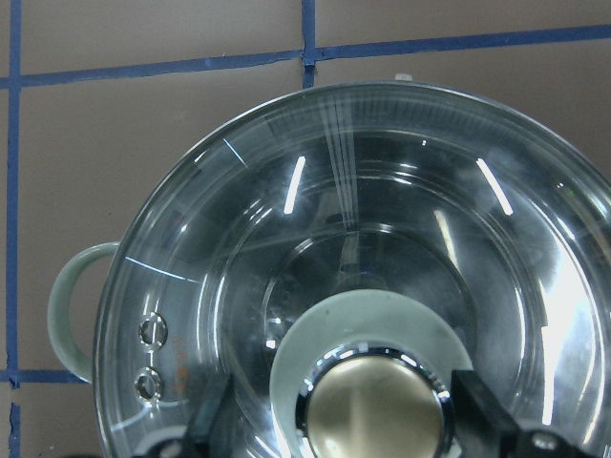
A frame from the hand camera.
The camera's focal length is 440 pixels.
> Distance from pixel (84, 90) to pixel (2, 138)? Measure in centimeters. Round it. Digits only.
8
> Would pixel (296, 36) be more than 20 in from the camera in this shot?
Nope
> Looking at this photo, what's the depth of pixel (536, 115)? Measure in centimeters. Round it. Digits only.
31
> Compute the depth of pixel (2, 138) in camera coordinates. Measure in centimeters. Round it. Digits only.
36
